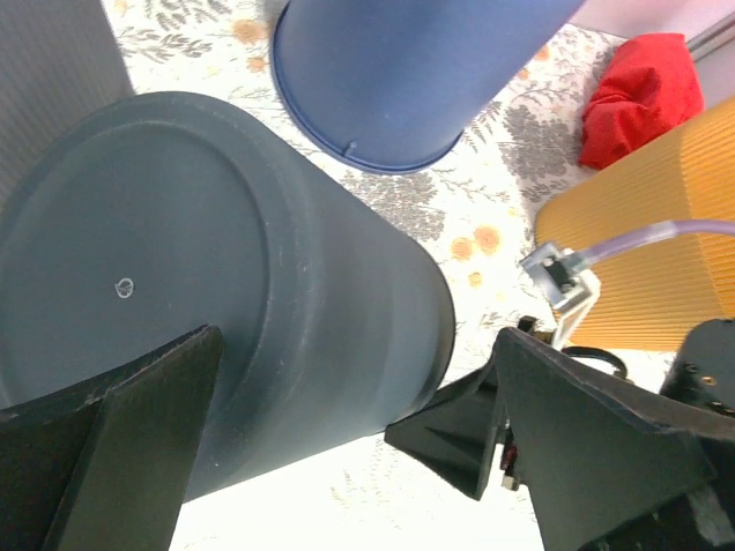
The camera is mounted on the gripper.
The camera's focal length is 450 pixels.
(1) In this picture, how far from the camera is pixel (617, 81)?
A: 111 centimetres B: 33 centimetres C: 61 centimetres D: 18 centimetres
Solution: C
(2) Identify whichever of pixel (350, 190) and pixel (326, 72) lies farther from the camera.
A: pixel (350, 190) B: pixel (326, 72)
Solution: A
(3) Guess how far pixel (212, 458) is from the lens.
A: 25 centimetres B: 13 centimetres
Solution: B
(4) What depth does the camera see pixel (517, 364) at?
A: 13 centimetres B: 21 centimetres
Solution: A
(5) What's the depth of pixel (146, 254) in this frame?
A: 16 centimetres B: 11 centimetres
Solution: A
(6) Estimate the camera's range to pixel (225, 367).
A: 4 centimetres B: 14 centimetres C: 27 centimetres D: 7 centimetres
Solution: B
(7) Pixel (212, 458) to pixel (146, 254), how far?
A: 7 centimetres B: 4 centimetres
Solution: A
